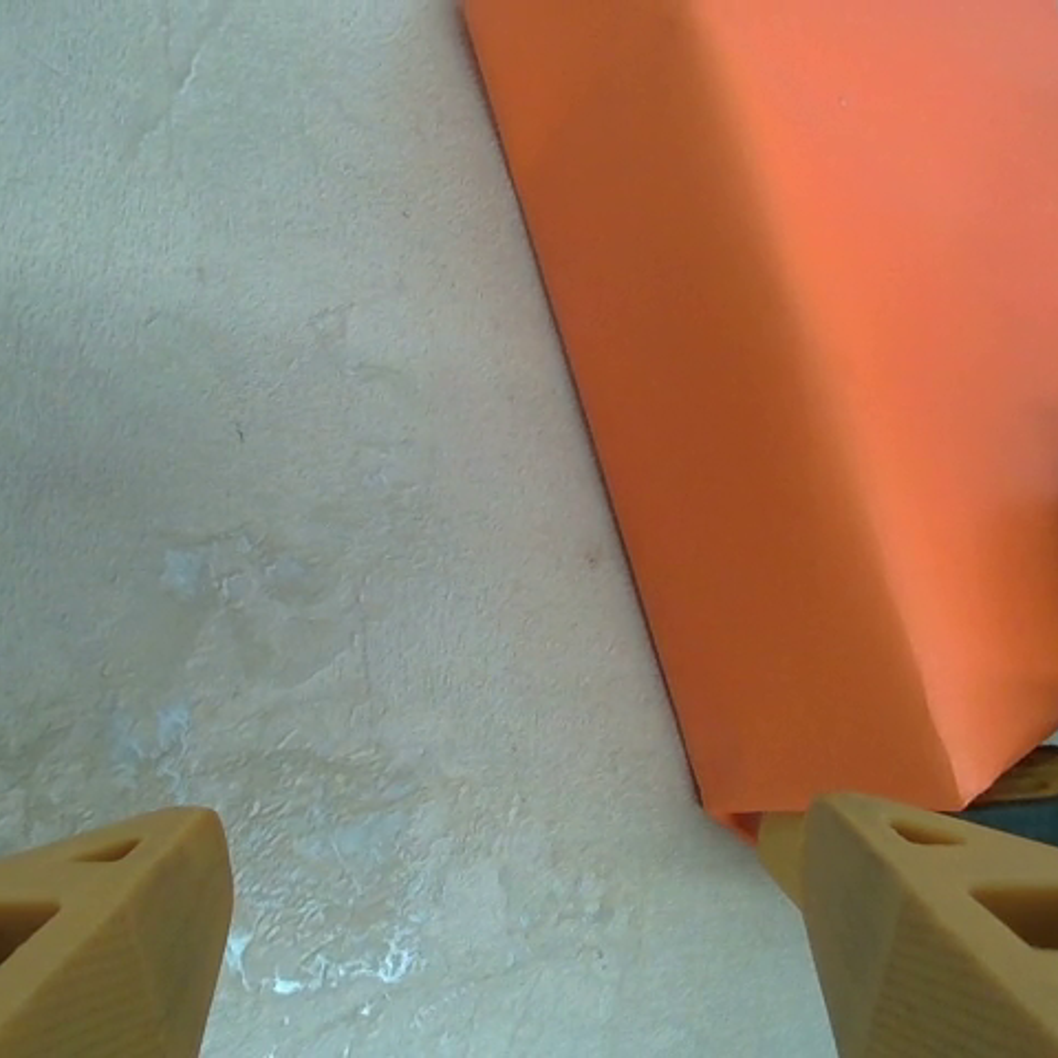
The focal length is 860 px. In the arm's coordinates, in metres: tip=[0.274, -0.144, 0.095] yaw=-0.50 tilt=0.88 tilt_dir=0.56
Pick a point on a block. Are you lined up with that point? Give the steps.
Block: at (873, 362)
Spot straight below the gripper: (283, 808)
Gap right in the picture: about 0.083 m
Gap up in the picture: about 0.082 m
Picture right, in the arm's axes = (cos(yaw), sin(yaw)) = (cos(-0.50), sin(-0.50)) = (0.878, -0.479)
Picture up, in the arm's axes = (-sin(yaw), cos(yaw)) = (0.479, 0.878)
Move = gap right * picture right + gap up * picture up = 0.083 * (0.878, -0.479) + 0.082 * (0.479, 0.878) = (0.112, 0.032) m
Target = tip + move = (0.274, -0.144) + (0.112, 0.032) = (0.386, -0.112) m
Length of the move = sqrt(0.112^2 + 0.032^2) = 0.116 m
Lined up (within 0.02 m)? 0.116 >= 0.02, so no
